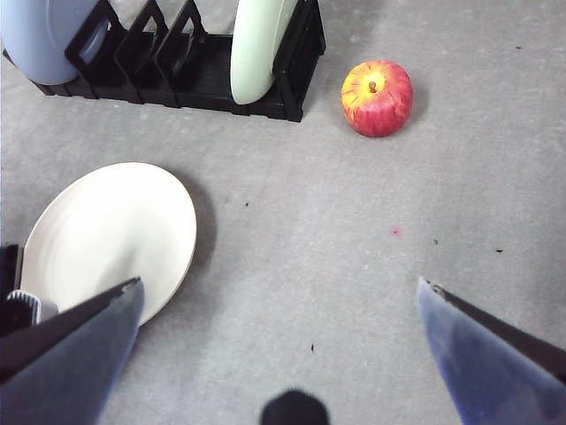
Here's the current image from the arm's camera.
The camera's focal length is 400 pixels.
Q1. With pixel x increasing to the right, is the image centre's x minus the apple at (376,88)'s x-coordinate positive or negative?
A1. negative

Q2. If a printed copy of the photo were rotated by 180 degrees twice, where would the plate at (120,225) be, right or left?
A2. left

